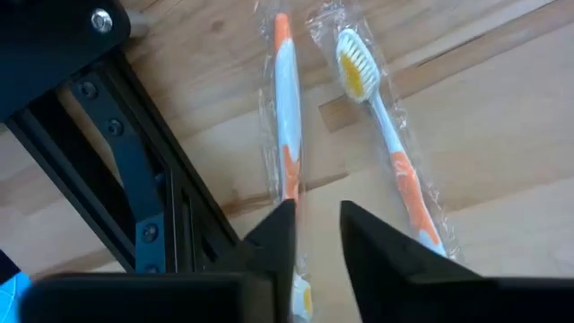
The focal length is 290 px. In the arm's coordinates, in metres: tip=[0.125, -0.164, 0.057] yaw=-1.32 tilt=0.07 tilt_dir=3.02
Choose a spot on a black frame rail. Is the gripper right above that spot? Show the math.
Black frame rail: pixel (134, 170)
Spot straight below the gripper: (309, 154)
Error right in the picture ≈ -0.089 m
Error up in the picture ≈ 0.001 m
Picture right, in the arm's axes = (cos(yaw), sin(yaw)) = (cos(-1.32), sin(-1.32)) = (0.248, -0.969)
Picture up, in the arm's axes = (-sin(yaw), cos(yaw)) = (0.969, 0.248)
Move = error right × picture right + error up × picture up = -0.089 × (0.248, -0.969) + 0.001 × (0.969, 0.248) = (-0.021, 0.086) m
New position = tip + move = (0.125, -0.164) + (-0.021, 0.086) = (0.104, -0.078) m
Distance to move = √((-0.021)² + 0.086²) = 0.089 m
Lined up (within 0.02 m)? 0.089 ≥ 0.02, so no
